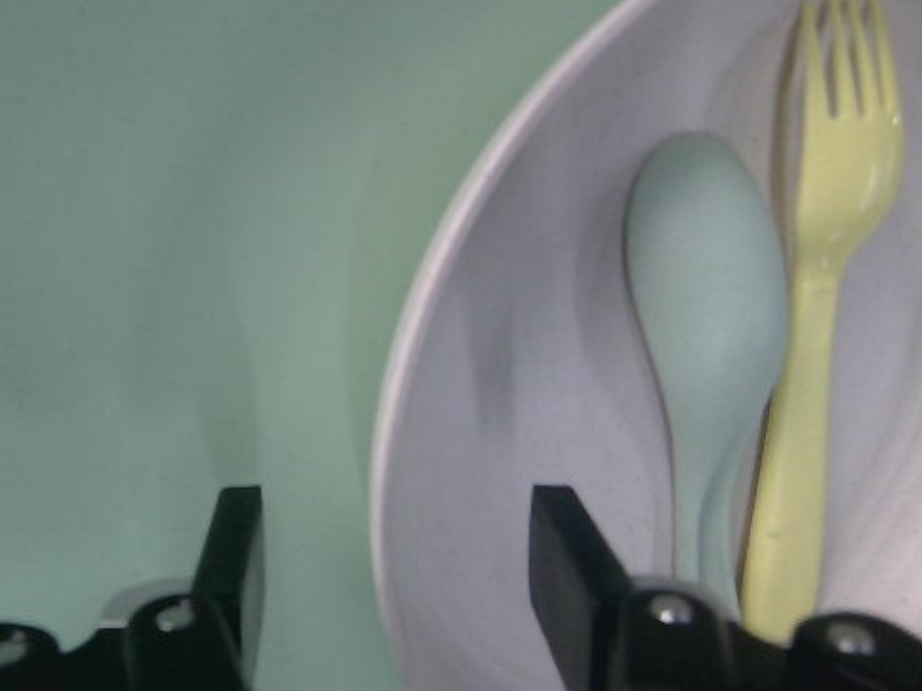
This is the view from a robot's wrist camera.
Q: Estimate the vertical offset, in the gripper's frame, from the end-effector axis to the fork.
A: Up 0.065 m.
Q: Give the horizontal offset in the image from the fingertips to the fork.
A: Right 0.092 m.
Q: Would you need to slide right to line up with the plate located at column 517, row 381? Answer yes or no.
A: Yes.
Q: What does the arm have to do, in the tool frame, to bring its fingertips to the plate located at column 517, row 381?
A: Right 0.024 m; up 0.022 m; forward 0.025 m.
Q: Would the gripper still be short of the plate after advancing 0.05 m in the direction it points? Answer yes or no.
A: No.
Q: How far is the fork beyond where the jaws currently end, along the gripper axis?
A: Approximately 0.036 m.
